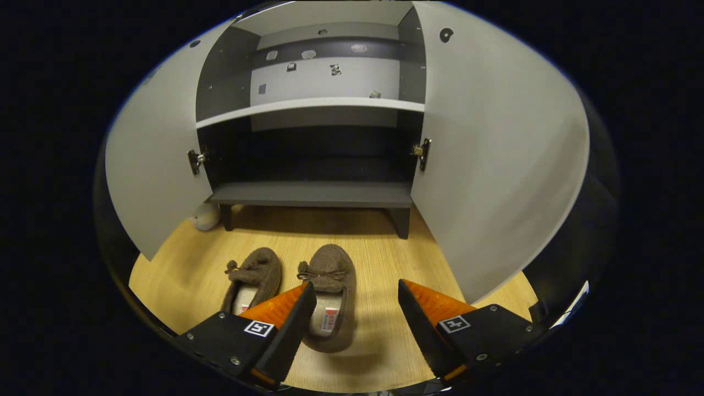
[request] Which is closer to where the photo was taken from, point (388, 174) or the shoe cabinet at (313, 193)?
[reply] shoe cabinet at (313, 193)
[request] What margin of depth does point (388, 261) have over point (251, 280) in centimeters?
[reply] 13.4
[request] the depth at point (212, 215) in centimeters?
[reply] 39.7
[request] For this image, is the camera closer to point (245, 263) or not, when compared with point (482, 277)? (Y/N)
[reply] N
